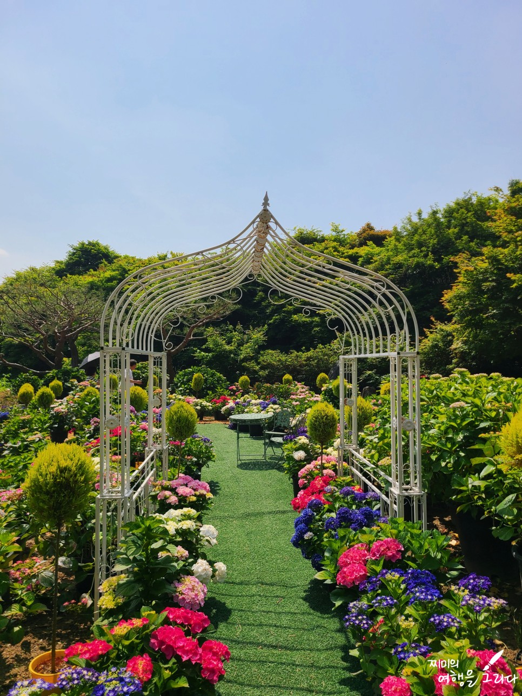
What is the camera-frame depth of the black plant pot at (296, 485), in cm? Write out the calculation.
Edges: (294, 474), (296, 496)
Real size across the view ≈ 30.4 cm
Apparent size = sqrt((296 - 294)^2 + (496 - 474)^2) = 22 px
Focal length ≈ 420 px
Distance from the camera = focal length * real size / apparent size = 420 * 30.4 / 22 = 580.4 cm
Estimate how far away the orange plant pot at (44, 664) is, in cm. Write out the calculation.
Edges: (46, 651), (46, 695)
Real size across the view ≈ 23.5 cm
Apparent size = 695 - 651 = 44 px
Distance from the camera = focal length * real size / apparent size = 420 * 23.5 / 44 = 224.3 cm
